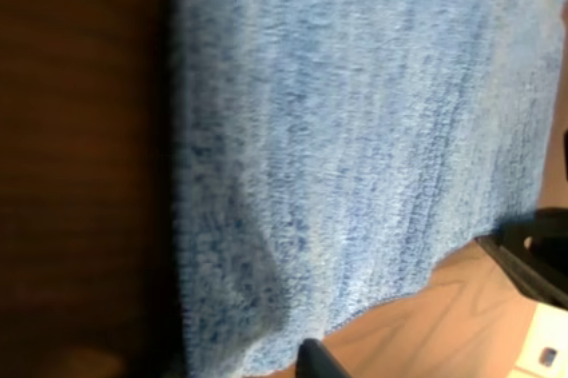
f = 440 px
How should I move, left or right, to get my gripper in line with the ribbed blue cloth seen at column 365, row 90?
Going by the photo, right.
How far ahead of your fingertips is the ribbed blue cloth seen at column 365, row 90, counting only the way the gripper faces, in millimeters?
51 mm from the fingertips.
